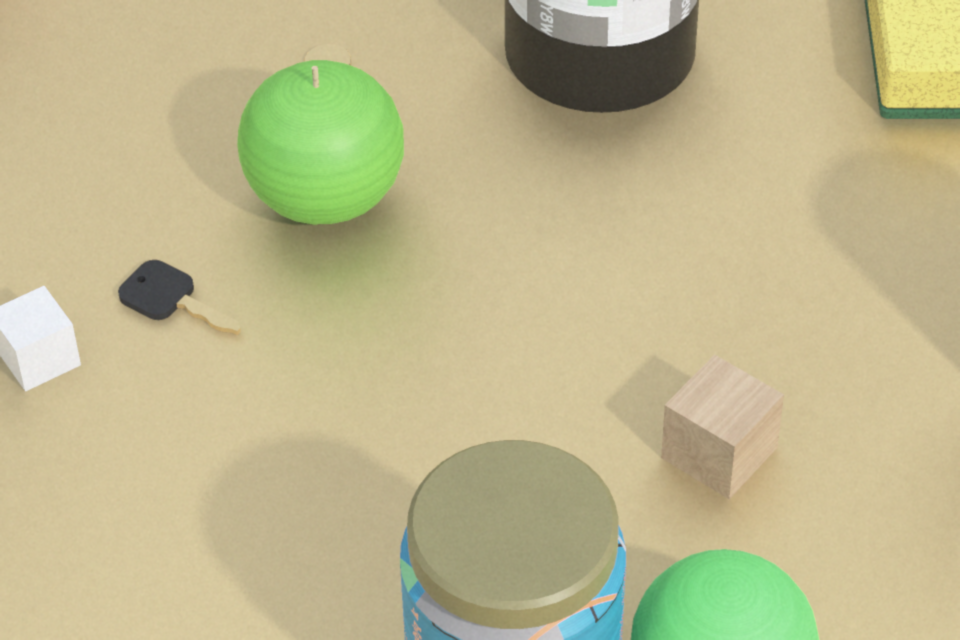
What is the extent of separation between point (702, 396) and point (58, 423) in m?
0.258

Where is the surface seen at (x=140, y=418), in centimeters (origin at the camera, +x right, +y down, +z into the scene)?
(-13.7, 4.0, 98.7)

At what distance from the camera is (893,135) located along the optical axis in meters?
1.089

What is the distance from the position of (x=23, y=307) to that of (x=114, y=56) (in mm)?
180

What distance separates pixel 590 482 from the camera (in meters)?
0.825

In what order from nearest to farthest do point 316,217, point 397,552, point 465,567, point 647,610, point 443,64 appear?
1. point 465,567
2. point 647,610
3. point 397,552
4. point 316,217
5. point 443,64

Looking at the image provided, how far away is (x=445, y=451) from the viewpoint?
3.194 ft

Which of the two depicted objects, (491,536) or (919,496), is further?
(919,496)

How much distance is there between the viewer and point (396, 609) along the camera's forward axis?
924 mm

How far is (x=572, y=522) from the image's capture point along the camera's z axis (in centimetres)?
81.4

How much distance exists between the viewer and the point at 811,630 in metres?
0.857

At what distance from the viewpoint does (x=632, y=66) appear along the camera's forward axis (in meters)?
1.082

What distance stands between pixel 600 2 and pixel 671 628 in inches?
12.54

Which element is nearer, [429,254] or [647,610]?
[647,610]

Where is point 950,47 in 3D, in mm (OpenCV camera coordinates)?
(207, -120, 1080)

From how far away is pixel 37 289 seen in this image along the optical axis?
1000 mm

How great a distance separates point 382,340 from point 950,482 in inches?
9.33

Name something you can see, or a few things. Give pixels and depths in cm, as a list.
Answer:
- key (168, 296): 102.5 cm
